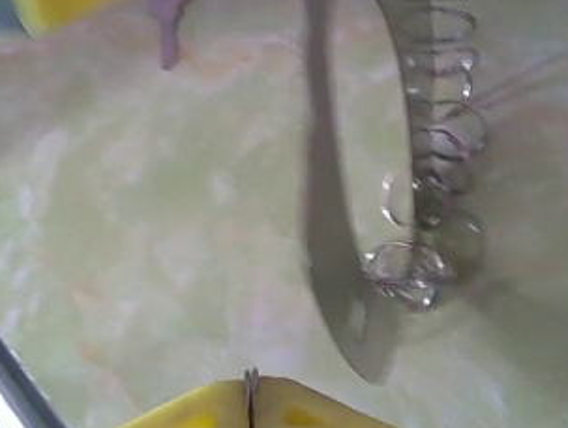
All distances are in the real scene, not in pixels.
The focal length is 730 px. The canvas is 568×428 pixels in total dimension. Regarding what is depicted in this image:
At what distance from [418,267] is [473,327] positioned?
0.085 feet

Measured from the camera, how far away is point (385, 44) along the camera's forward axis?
0.279 meters

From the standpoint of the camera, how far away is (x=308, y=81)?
283 millimetres

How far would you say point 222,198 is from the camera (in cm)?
29.0

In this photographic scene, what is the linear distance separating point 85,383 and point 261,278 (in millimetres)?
84

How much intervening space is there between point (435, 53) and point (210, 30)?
10.7 centimetres

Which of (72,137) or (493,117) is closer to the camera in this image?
(493,117)

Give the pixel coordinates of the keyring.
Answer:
(323, 113)

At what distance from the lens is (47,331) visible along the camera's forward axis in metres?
0.307

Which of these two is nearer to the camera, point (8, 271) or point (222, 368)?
point (222, 368)

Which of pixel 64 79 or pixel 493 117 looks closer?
pixel 493 117

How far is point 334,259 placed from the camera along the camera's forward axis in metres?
0.259

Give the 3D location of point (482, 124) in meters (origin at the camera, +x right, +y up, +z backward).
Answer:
(0.067, 0.031, -0.251)

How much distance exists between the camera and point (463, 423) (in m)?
0.224

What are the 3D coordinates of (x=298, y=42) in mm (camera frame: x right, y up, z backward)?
(6, 71, -299)

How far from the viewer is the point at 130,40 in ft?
1.134

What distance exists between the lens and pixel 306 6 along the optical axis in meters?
0.297

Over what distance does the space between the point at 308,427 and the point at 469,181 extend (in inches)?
6.99
